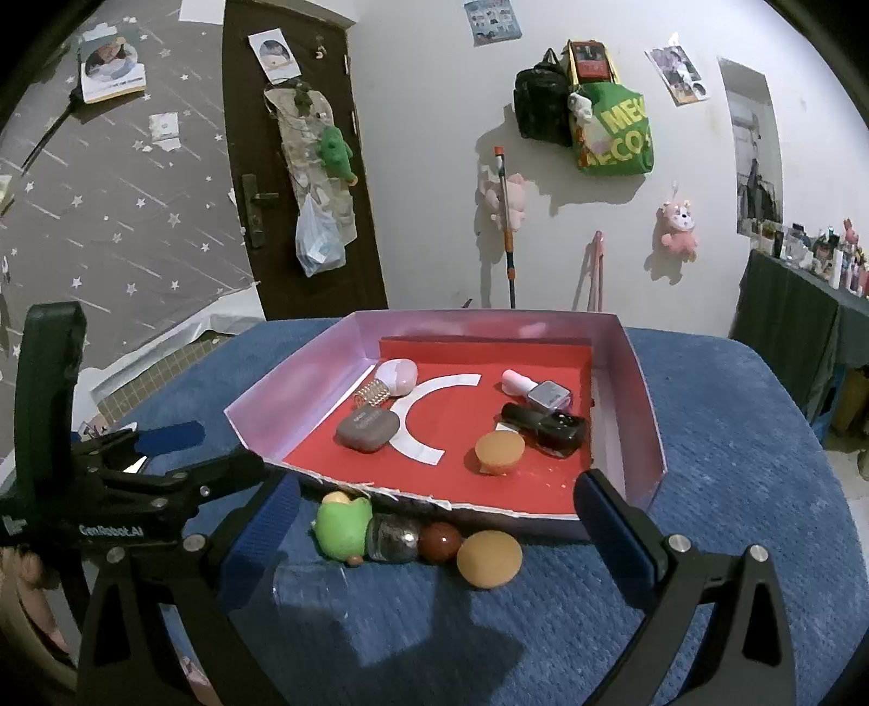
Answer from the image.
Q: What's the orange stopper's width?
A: 3.7 cm
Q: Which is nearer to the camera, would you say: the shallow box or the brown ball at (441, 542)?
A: The brown ball
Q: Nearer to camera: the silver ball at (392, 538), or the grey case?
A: The silver ball
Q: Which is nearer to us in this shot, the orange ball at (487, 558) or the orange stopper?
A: The orange ball
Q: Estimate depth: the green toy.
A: 18.6 cm
